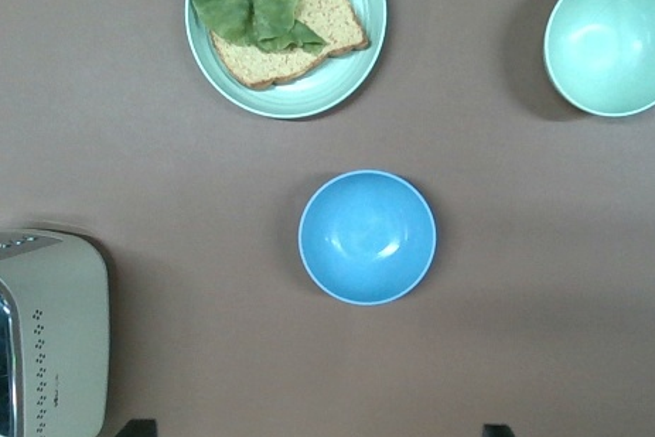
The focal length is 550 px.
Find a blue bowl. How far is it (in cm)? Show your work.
Pixel: (368, 225)
Endpoints: (299, 237), (435, 237)
Span in pixels = 435 - 299 = 136 px
Real span ≈ 13.6 cm
Distance from the camera = focal length * real span / span in pixels = 550 * 13.6 / 136 = 55.0 cm
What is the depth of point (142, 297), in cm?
61.5
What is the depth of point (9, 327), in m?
0.44
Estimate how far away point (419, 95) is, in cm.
56.9
